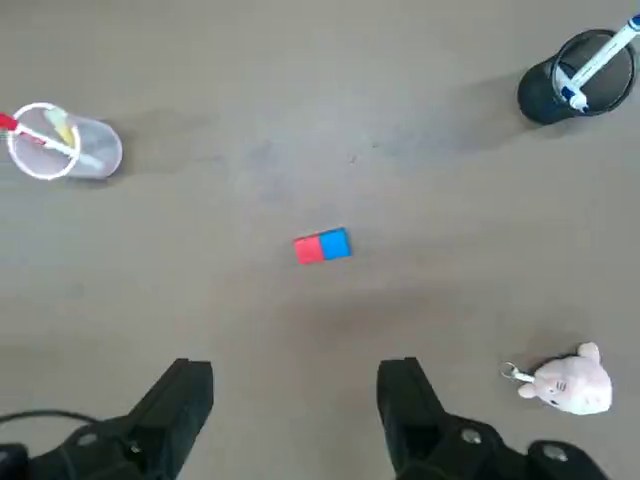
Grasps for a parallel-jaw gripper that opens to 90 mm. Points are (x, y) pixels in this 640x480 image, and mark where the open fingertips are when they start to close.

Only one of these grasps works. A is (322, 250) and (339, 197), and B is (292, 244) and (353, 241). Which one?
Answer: B

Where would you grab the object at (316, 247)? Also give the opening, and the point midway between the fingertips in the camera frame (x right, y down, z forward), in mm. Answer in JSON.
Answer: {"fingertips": [[318, 226], [327, 263]], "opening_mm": 55, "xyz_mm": [0, 2, 549]}

